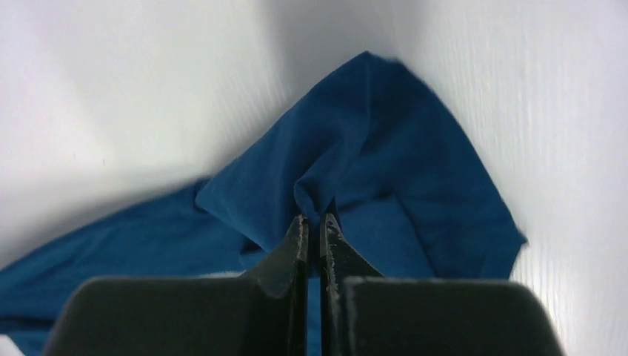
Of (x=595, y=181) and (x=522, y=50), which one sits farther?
(x=595, y=181)

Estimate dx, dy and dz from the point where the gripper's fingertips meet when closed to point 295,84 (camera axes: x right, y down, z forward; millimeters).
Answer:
(-15, -87, 77)

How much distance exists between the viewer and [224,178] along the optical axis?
0.767 feet

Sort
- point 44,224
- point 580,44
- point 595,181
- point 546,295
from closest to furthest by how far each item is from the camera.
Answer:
point 580,44
point 595,181
point 546,295
point 44,224

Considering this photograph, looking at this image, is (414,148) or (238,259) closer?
(414,148)

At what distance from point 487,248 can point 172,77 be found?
0.279 meters

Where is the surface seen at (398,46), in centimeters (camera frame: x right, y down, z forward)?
(5.3, -8.7, 20.6)

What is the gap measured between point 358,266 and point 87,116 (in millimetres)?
281

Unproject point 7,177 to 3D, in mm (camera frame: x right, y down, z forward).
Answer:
(-302, -4, 308)

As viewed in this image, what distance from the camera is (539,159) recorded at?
0.223 meters

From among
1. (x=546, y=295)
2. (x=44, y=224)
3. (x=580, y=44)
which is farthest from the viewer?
(x=44, y=224)

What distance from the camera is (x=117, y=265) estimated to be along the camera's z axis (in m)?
0.332

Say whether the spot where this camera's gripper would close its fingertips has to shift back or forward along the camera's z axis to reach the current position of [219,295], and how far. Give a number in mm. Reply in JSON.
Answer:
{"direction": "back", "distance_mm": 116}

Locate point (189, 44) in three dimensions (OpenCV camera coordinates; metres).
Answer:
(-0.090, -0.097, 0.226)

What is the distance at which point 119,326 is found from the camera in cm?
3.1

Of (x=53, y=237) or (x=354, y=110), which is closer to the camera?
(x=354, y=110)

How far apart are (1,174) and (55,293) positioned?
0.478 feet

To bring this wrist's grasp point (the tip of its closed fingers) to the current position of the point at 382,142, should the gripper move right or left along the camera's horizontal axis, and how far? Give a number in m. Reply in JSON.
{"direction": "right", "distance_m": 0.048}

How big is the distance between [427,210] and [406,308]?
23.1 cm

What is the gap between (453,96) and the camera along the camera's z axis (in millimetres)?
214

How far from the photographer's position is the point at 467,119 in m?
0.219

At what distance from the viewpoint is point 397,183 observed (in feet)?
0.803

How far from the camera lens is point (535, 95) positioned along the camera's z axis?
0.674 feet

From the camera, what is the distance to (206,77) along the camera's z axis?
0.768 ft

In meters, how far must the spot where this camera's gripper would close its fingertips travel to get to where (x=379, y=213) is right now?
0.117

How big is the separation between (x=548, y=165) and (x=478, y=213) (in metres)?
0.058

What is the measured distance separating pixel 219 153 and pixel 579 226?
28.4 centimetres
